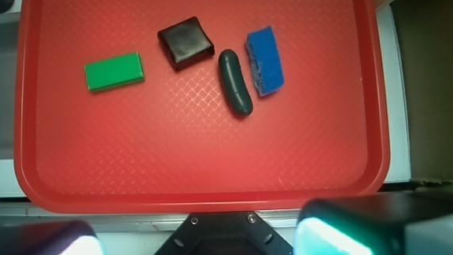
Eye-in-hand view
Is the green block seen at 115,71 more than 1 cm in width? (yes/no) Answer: yes
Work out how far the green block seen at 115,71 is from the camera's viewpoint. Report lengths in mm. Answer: 278 mm
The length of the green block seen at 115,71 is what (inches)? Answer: 2.4 in
